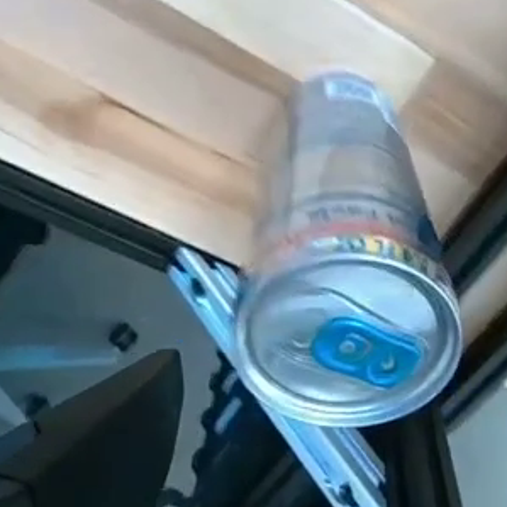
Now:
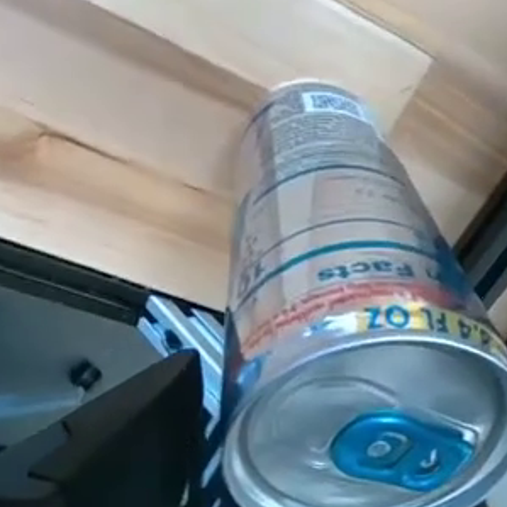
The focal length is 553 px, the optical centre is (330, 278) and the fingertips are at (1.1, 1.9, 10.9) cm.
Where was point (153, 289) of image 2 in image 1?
[184, 242]
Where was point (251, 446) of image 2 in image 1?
[254, 338]
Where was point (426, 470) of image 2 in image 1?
[385, 370]
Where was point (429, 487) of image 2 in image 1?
[388, 385]
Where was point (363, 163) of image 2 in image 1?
[367, 139]
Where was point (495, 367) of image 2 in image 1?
[436, 292]
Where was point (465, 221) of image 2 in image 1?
[459, 205]
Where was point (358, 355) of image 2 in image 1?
[333, 271]
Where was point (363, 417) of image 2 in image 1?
[336, 320]
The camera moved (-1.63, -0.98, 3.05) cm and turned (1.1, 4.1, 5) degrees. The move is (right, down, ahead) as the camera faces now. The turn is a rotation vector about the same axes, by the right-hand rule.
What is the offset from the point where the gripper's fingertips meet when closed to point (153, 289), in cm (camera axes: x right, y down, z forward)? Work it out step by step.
Same point in image 1: (184, 242)
Lens distortion: small
Without the rotation = (184, 242) rotated by (-1.1, -4.1, -5) degrees = (139, 267)
Shift in y = 267 − 289 = -22 px
Pixels from centre = 267 − 278 = -11 px
Depth = (focal length × move down − pixels from centre × move ahead) ÷ shift = (553 × (-0.98) − (-11) × 3.05) ÷ (-22) = (-541.94 − (-33.55)) ÷ (-22) = -508.39 ÷ (-22) = 23.1 cm
Right of the camera = (x − centre x) × depth ÷ focal length = (153 − 330) × 23.1 ÷ 553 = -7.4 cm
Down from the camera = (y − centre y) × depth ÷ focal length = (289 − 278) × 23.1 ÷ 553 = 0.5 cm
Offset = (right, down, depth) − fingertips = (-7.4, 0.5, 23.1) − (1.1, 1.9, 10.9) = (-8.5, -1.4, 12.2) cm
Is that point where the fingertips would close? no
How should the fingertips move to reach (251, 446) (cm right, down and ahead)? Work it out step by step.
Same point in image 1: (254, 338)
Lens distortion: small
Without the rotation = (254, 338) rotated by (-1.1, -4.1, -5) degrees = (219, 358)
Shift in y = 358 − 446 = -88 px
Pixels from centre = 358 − 278 = 80 px
Depth = (focal length × move down − pixels from centre × move ahead) ÷ shift = (553 × (-0.98) − 80 × 3.05) ÷ (-88) = (-541.94 − 244) ÷ (-88) = -785.94 ÷ (-88) = 8.9 cm
Right of the camera = (x − centre x) × depth ÷ focal length = (251 − 330) × 8.9 ÷ 553 = -1.3 cm
Down from the camera = (y − centre y) × depth ÷ focal length = (446 − 278) × 8.9 ÷ 553 = 2.7 cm
Offset = (right, down, depth) − fingertips = (-1.3, 2.7, 8.9) − (1.1, 1.9, 10.9) = (-2.4, 0.8, -2.0) cm
Is that point where the fingertips would close? maybe
